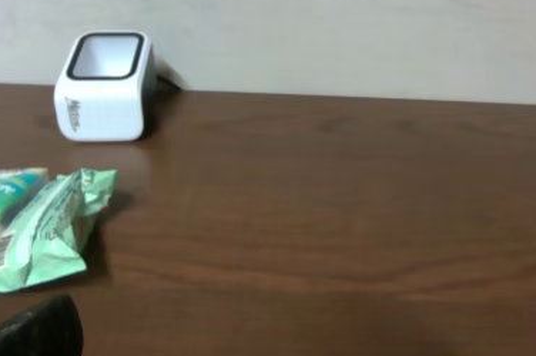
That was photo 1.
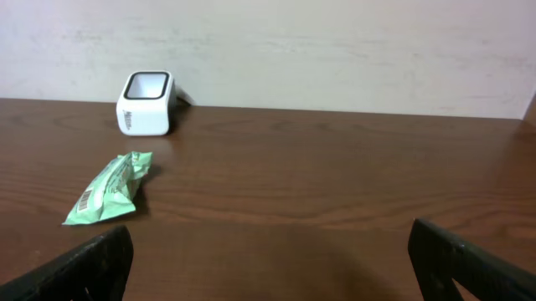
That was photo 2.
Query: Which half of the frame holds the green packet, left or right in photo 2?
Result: Left.
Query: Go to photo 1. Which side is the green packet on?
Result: Left.
